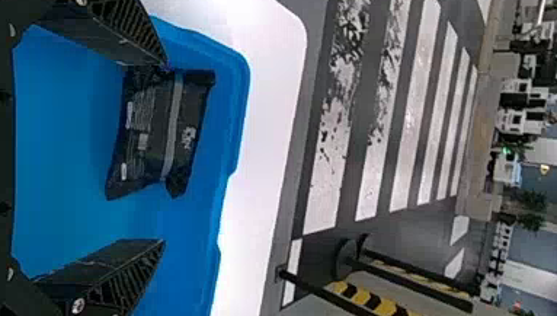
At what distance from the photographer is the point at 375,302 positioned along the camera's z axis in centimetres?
229.4

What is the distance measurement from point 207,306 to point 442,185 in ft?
16.76

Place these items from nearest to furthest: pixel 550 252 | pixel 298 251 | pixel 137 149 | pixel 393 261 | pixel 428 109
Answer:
pixel 137 149, pixel 298 251, pixel 393 261, pixel 428 109, pixel 550 252

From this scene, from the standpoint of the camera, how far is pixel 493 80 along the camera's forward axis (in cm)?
605.1

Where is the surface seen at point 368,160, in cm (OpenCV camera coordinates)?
(74.1, 2.4, 258.1)

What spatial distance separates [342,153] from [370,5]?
107.0cm

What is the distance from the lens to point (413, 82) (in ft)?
10.17

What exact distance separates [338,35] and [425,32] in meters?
1.71

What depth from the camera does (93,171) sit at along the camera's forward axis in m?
0.29

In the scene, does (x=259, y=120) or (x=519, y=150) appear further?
(x=519, y=150)

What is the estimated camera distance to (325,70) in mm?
1888

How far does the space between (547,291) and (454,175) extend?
25.829 feet

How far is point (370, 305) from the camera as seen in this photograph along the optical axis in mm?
2303

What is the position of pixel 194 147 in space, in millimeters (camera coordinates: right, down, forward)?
(-87, -11, 326)

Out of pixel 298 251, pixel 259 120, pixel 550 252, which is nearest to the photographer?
pixel 259 120

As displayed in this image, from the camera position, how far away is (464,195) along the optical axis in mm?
5983

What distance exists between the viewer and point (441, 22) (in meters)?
3.49

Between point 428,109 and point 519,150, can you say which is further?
point 519,150

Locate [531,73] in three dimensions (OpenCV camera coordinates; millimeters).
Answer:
(6024, -2011, 7347)

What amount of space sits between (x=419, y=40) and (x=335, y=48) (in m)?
1.56

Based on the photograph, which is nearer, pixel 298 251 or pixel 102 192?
pixel 102 192

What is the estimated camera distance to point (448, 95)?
4208mm

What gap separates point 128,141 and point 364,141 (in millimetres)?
2325
